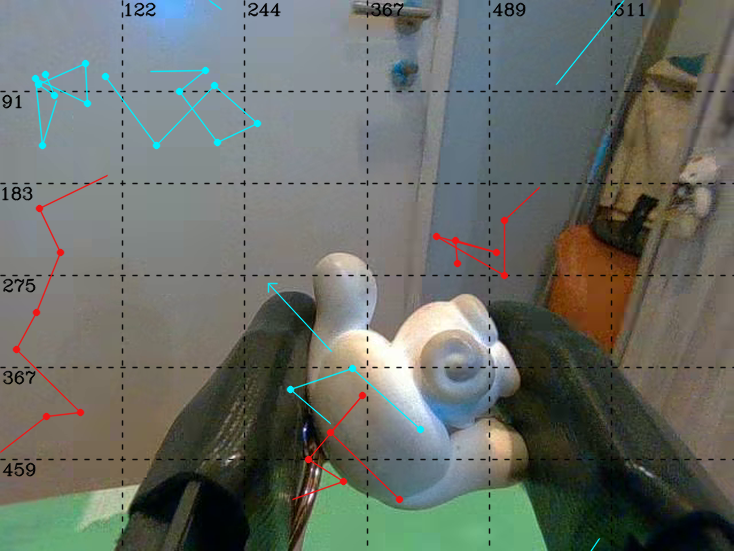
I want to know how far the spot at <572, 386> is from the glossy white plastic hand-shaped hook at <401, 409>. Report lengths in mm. About 25 millimeters.
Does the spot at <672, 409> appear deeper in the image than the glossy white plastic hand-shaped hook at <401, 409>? Yes.
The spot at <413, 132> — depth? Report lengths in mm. About 815 millimeters.
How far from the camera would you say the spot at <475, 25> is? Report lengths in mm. About 789 millimeters.
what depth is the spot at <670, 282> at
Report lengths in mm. About 703 millimeters.
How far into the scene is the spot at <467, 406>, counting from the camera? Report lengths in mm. About 75 millimeters.
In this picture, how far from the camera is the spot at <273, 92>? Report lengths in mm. About 702 millimeters.
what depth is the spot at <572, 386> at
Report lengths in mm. About 68 millimeters.
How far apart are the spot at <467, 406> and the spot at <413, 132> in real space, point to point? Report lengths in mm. About 791 millimeters.
